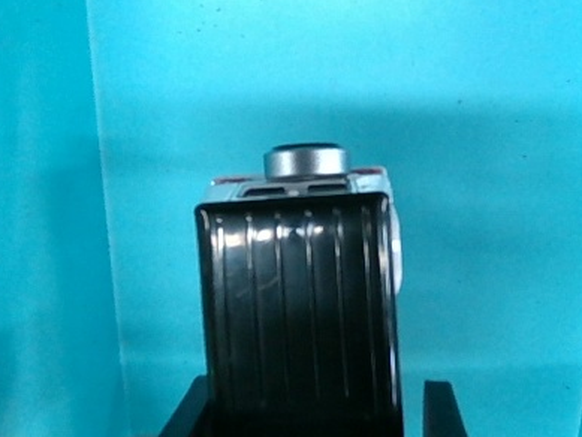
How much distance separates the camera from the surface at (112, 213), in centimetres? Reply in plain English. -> Relative to the camera, the surface at (112, 213) sits at a depth of 25.4 centimetres.
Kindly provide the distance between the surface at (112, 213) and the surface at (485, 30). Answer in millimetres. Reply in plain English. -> A straight line from the surface at (112, 213) to the surface at (485, 30) would be 170 millimetres long.
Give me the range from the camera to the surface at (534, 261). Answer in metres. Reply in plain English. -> The depth of the surface at (534, 261) is 0.247 metres.
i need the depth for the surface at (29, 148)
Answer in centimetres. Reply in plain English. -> The camera is separated from the surface at (29, 148) by 19.7 centimetres.
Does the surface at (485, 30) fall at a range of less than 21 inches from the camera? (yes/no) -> yes
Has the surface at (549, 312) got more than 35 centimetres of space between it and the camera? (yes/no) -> no
